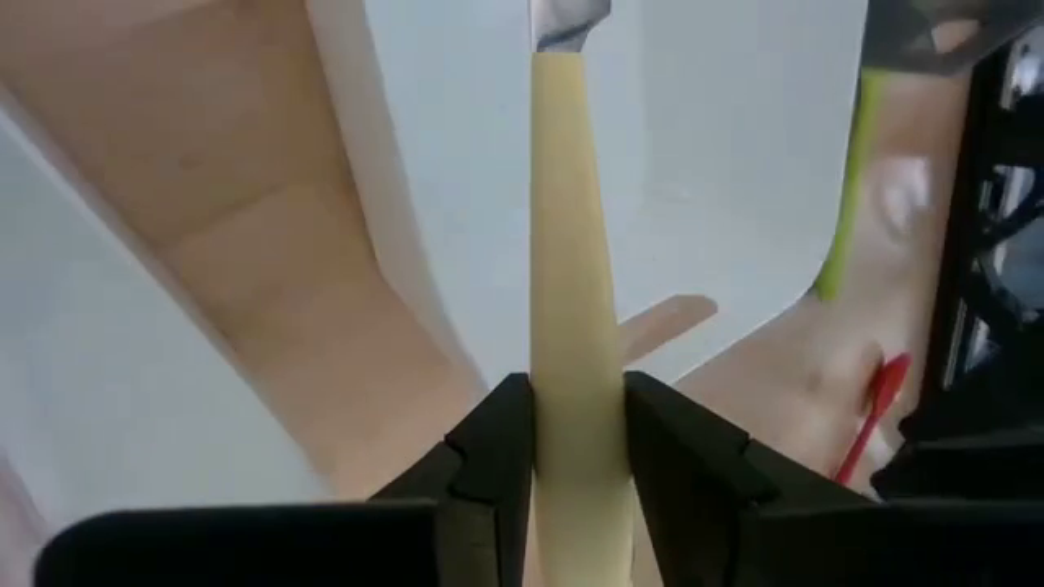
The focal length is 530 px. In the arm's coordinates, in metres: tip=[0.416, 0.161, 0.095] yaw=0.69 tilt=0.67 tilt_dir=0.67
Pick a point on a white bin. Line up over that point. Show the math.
White bin: pixel (716, 147)
Spot straight below the gripper: (504, 348)
Gap right in the picture ≈ 0.113 m
Gap up in the picture ≈ 0.039 m
Picture right, in the arm's axes = (cos(yaw), sin(yaw)) = (cos(0.69), sin(0.69)) = (0.771, 0.637)
Picture up, in the arm's axes = (-sin(yaw), cos(yaw)) = (-0.637, 0.771)
Move = gap right · picture right + gap up · picture up = 0.113 · (0.771, 0.637) + 0.039 · (-0.637, 0.771) = (0.062, 0.102) m
Goal = tip + move = (0.416, 0.161) + (0.062, 0.102) = (0.478, 0.263) m
Length of the move = √(0.062² + 0.102²) = 0.119 m
Lined up before moving (within 0.02 m)? 0.119 ≥ 0.02, so no
